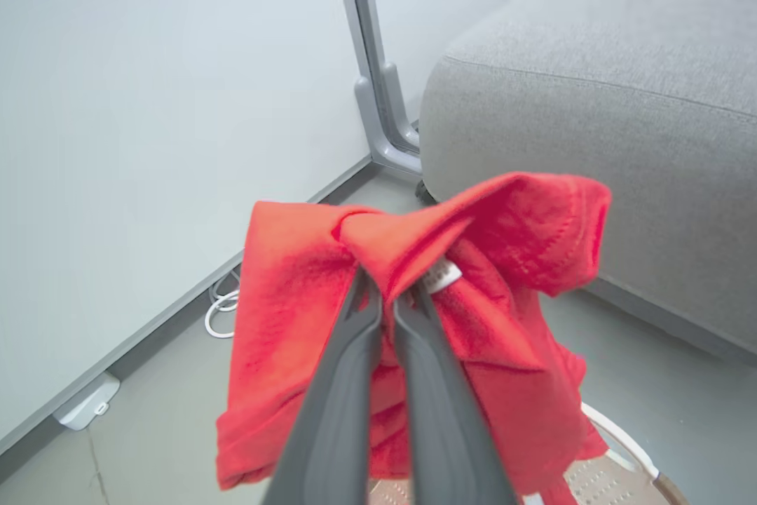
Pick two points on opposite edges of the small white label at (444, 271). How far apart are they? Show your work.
Physical size ≈ 1.0 cm
Opposite edges: (425, 286), (455, 263)
Size in the image = √((455 − 425)² + (286 − 263)²) = 38 px
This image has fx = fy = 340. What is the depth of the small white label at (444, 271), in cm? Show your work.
Depth = focal length × physical size / size in the image = 340 × 1.0 / 38 = 8.9 cm
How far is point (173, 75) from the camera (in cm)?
44.5
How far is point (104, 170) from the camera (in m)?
0.432
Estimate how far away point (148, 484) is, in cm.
46.1
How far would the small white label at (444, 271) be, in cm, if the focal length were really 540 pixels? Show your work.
Depth = focal length × physical size / size in the image = 540 × 1.0 / 38 = 14.2 cm
